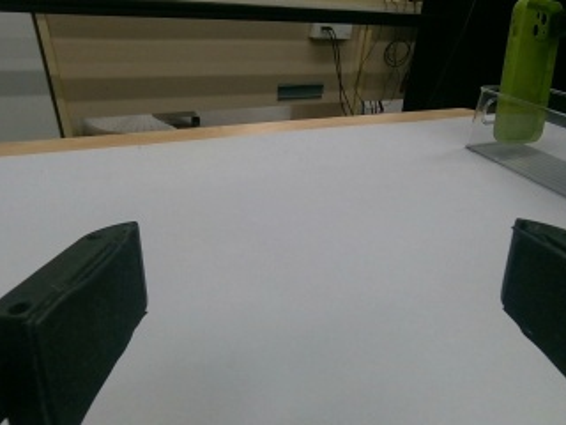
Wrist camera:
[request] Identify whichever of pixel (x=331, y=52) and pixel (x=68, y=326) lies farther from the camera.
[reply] Pixel (x=331, y=52)
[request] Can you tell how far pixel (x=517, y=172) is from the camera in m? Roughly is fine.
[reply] 0.42 meters
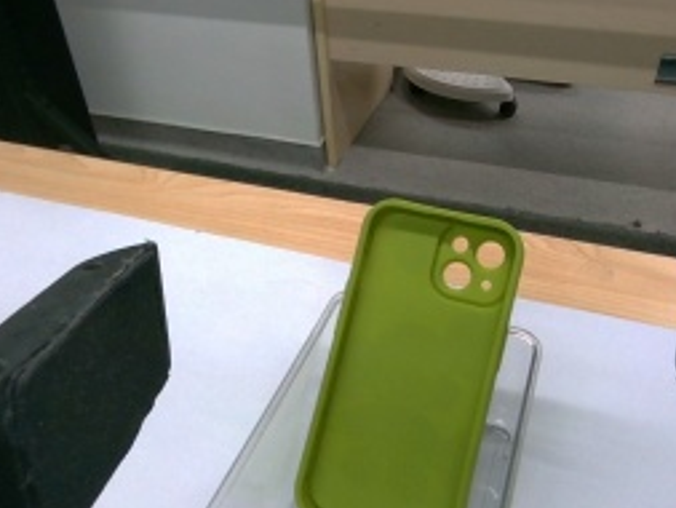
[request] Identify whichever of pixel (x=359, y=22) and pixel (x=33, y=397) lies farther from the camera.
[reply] Pixel (x=359, y=22)
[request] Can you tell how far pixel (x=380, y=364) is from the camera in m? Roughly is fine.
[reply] 0.27 meters
